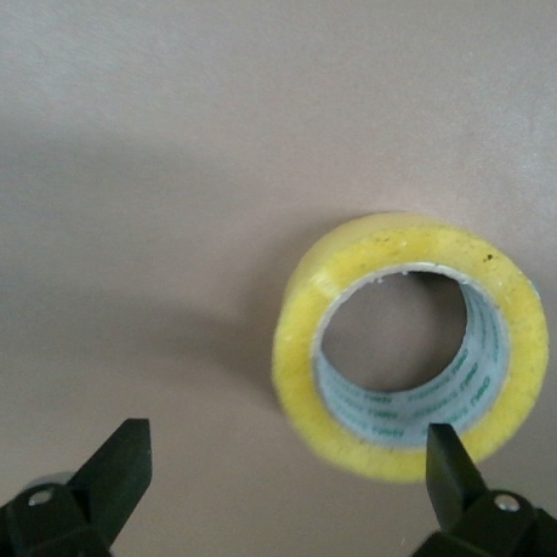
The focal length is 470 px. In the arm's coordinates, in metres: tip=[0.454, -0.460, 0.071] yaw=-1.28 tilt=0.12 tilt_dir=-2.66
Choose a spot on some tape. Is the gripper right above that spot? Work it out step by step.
Tape: pixel (410, 344)
Going straight down, the gripper lands at: (292, 411)
Offset right in the picture ≈ 0.057 m
Offset up in the picture ≈ 0.010 m
Picture right, in the arm's axes = (cos(yaw), sin(yaw)) = (cos(-1.28), sin(-1.28)) = (0.287, -0.958)
Picture up, in the arm's axes = (-sin(yaw), cos(yaw)) = (0.958, 0.287)
Move = offset right * picture right + offset up * picture up = 0.057 * (0.287, -0.958) + 0.010 * (0.958, 0.287) = (0.026, -0.052) m
New position = tip + move = (0.454, -0.460) + (0.026, -0.052) = (0.480, -0.512) m
Length of the move = sqrt(0.026^2 + (-0.052)^2) = 0.058 m
Lined up (within 0.02 m)? 0.058 >= 0.02, so no
